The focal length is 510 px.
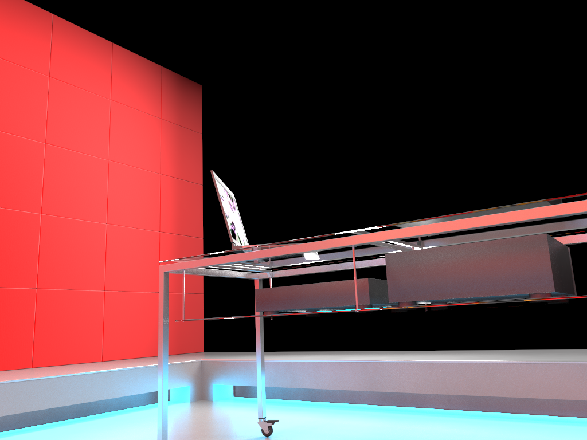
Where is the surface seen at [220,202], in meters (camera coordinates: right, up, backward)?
(-0.24, 0.06, -1.71)

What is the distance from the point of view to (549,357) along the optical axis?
2359 mm

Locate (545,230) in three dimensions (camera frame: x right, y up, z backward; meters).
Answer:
(0.73, -0.03, -1.47)

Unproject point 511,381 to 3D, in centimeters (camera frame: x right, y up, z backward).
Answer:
(95, -70, -221)

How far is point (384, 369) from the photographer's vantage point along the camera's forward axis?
101 inches

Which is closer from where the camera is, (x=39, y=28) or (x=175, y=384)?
(x=175, y=384)

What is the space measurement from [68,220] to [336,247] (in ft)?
9.02

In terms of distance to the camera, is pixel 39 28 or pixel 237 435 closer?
pixel 237 435

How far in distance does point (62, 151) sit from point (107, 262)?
86 cm

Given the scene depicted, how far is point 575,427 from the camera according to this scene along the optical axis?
2.03 m

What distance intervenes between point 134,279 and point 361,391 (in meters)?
2.01

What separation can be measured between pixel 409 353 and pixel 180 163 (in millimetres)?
2589

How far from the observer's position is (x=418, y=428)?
7.01 feet

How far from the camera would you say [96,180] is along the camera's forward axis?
3800mm

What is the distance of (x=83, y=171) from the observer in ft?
12.2

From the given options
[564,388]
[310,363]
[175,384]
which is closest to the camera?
[564,388]

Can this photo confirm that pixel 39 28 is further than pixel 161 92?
No

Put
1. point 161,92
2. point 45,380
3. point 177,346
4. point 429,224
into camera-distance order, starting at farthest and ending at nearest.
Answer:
point 161,92, point 177,346, point 45,380, point 429,224

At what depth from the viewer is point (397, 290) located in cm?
144

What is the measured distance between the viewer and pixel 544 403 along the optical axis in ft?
7.55

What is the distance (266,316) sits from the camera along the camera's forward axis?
5.05ft

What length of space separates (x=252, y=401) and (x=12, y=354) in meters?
1.51

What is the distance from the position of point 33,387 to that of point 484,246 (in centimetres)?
219
